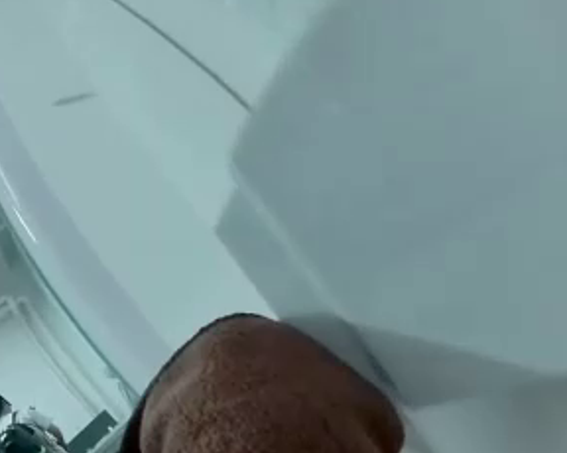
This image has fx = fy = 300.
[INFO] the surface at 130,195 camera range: 23 inches
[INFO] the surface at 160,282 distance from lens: 21 inches
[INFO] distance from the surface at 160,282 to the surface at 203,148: 10 inches
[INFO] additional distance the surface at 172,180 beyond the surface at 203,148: 3 inches
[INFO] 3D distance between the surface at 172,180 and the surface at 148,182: 2 inches
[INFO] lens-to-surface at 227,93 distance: 18 inches
